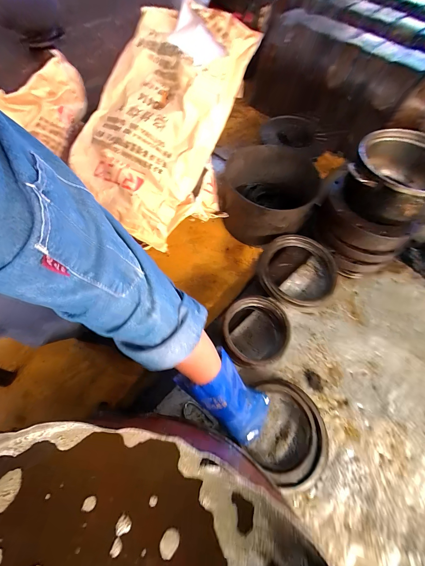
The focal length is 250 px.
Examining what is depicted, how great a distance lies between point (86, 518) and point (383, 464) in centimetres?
61.9

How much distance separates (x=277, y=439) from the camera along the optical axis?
1.771 ft

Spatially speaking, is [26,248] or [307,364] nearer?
[26,248]

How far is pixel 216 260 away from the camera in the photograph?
2.485 feet

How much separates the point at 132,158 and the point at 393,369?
2.833 ft

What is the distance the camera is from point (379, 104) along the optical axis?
99.8 cm

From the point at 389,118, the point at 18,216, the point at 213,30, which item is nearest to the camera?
the point at 18,216

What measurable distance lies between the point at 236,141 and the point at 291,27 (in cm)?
53.3

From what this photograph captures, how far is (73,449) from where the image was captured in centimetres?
28.4

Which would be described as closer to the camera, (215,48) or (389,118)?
(215,48)

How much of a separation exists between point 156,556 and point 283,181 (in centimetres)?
89.8

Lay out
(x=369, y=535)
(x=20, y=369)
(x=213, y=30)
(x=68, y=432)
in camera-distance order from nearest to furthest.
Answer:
(x=68, y=432), (x=369, y=535), (x=20, y=369), (x=213, y=30)

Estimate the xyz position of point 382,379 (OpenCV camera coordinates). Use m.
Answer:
(0.437, 0.248, 0.649)

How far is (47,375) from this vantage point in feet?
1.949

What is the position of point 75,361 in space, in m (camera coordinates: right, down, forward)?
(-0.331, 0.190, 0.602)

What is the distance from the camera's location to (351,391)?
24.53 inches

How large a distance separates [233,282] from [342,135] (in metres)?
0.774

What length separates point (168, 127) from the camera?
0.604m

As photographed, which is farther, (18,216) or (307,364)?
(307,364)

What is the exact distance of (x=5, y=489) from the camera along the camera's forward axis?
0.265m

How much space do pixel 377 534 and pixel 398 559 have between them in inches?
1.87

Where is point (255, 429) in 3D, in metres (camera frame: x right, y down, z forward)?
(0.079, 0.265, 0.455)

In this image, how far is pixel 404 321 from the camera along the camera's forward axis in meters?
0.734
